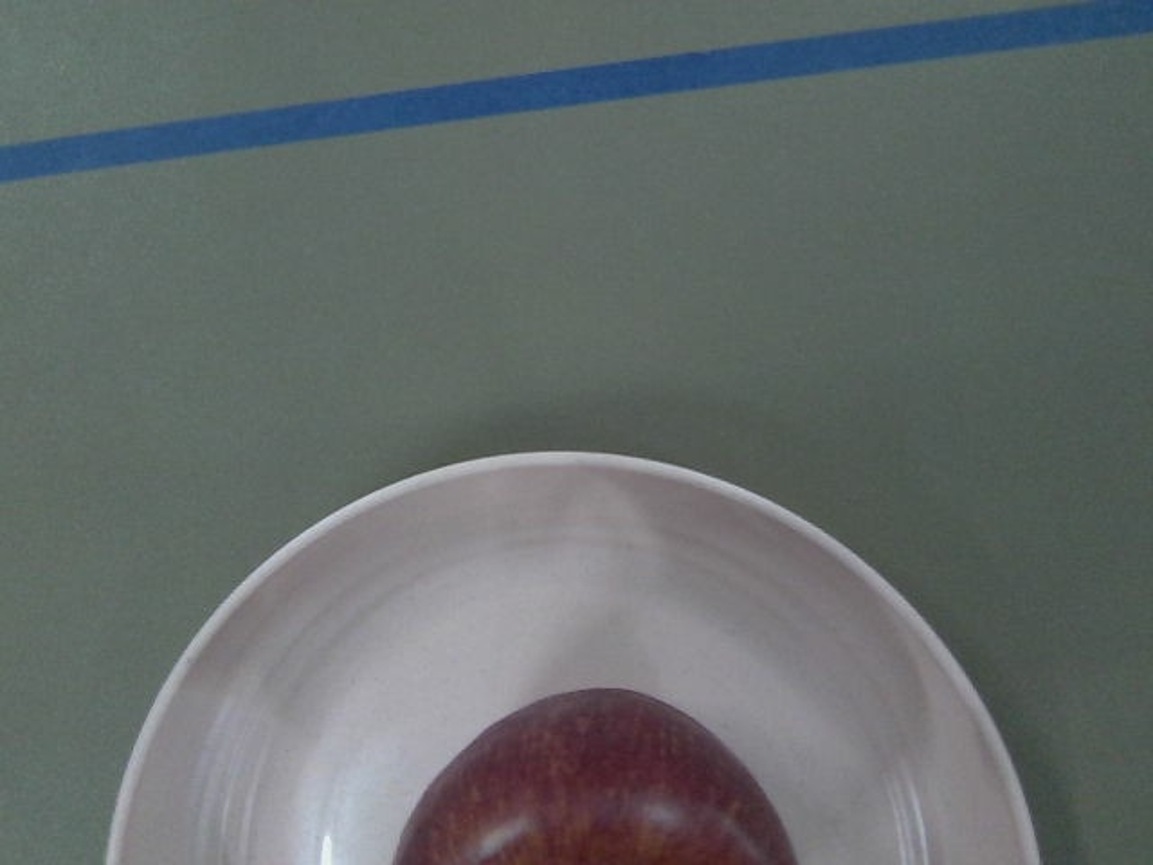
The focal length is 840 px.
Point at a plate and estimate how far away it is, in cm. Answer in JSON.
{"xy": [361, 649], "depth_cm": 20.5}
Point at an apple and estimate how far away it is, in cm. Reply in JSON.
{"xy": [595, 793], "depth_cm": 14.1}
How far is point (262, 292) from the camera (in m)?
0.221
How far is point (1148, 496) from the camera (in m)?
0.203
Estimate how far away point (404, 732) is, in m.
0.206
